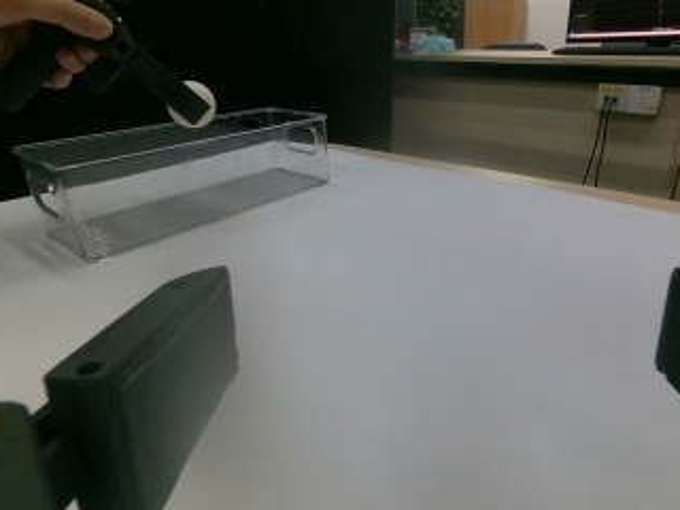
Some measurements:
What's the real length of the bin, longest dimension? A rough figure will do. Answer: 254 mm.
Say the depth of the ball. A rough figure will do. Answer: 399 mm.
